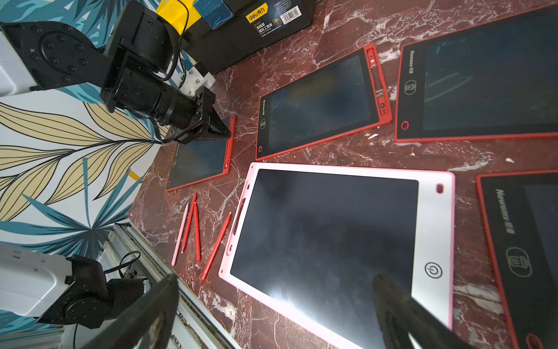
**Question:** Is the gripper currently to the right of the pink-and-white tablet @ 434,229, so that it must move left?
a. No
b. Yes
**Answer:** a

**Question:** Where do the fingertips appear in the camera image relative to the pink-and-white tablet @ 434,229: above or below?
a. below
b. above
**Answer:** a

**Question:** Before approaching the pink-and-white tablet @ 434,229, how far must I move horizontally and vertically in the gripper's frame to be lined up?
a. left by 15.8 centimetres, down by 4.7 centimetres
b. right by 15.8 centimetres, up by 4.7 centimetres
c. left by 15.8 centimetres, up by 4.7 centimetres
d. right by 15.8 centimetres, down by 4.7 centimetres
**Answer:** d

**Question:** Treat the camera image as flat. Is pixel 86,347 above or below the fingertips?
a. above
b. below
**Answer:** b

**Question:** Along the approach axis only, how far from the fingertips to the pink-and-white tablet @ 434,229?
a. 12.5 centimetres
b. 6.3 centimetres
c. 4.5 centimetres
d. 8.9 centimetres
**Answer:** d

